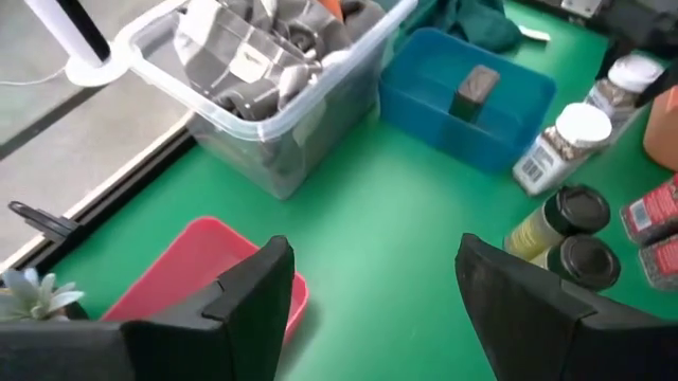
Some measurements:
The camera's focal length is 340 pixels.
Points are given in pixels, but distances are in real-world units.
Euclidean the point at 88,96–the point at 653,233: 2.036 m
farther from camera (the point at 448,350 vs the point at 225,285): The point at 448,350
the point at 519,304 depth (from camera): 0.073 m
the point at 88,96 distance from lens: 1.605 m
